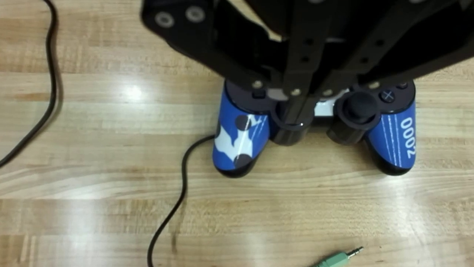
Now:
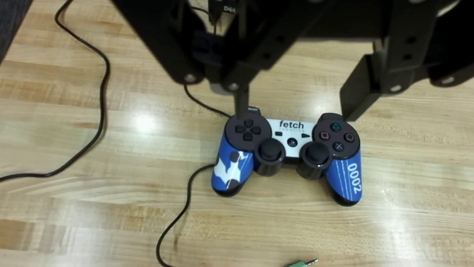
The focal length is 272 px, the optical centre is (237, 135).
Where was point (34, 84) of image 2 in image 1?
out of view
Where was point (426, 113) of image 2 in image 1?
out of view
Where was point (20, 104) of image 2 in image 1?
out of view
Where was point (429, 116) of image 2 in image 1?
out of view
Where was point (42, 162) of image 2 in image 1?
out of view
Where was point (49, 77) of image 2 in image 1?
out of view
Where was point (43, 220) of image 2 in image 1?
out of view
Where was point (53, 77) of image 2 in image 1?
out of view
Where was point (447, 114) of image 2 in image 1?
out of view
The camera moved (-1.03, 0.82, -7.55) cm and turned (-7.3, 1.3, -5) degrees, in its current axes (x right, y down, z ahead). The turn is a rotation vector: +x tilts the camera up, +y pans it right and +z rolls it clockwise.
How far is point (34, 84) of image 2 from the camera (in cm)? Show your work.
Same point in image 1: out of view, so can't triangulate
Estimated depth ≈ 26.0 cm
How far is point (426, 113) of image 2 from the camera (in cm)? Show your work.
Same point in image 1: out of view, so can't triangulate
Estimated depth ≈ 27.5 cm
